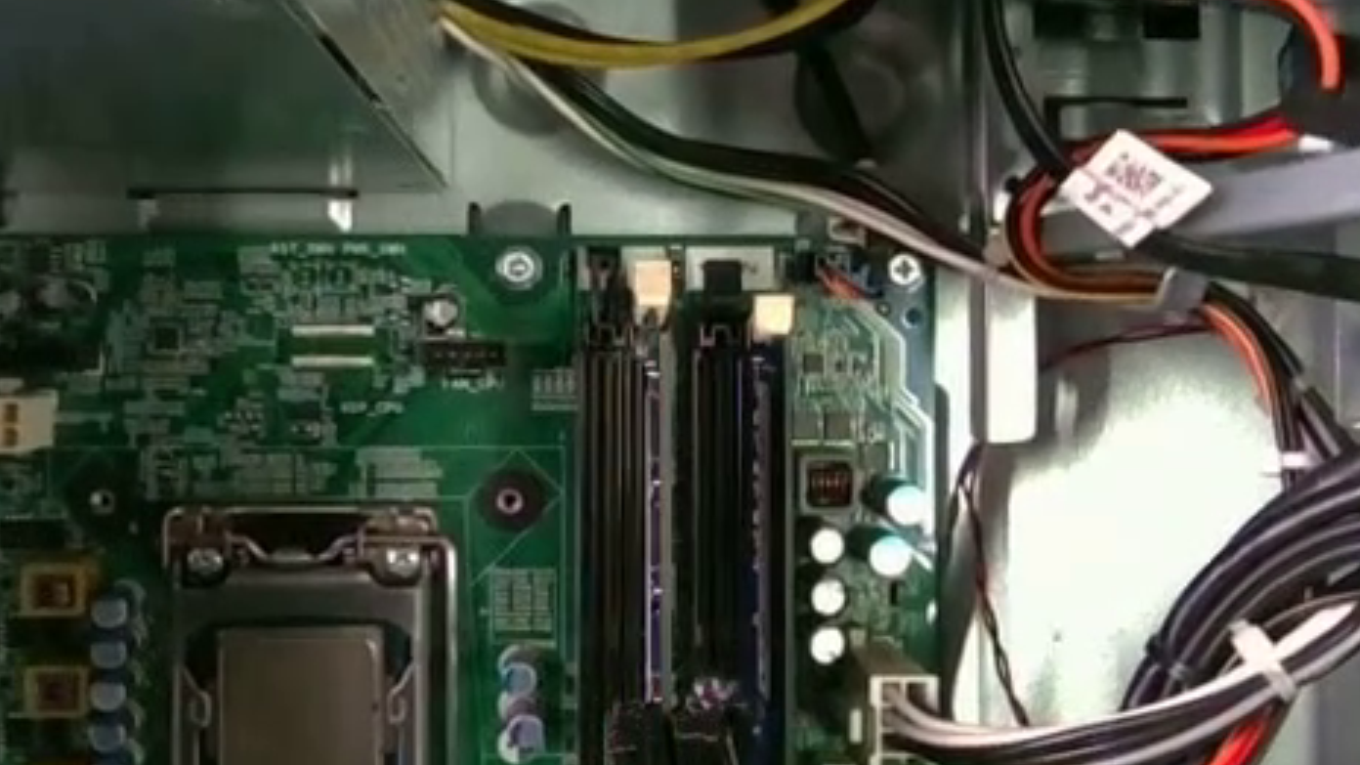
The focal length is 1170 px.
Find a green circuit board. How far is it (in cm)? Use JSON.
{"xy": [16, 455], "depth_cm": 21.2}
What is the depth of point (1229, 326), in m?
0.195
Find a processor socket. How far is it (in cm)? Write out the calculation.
Location: (297, 707)
Endpoints: (212, 719), (385, 719)
Span in the image = 385 − 212 = 173 px
True span ≈ 3.1 cm
Depth = focal length × true span ÷ span in the image = 1170 × 3.1 ÷ 173 = 21.0 cm
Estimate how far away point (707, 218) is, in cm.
22.6
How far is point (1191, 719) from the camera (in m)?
0.167
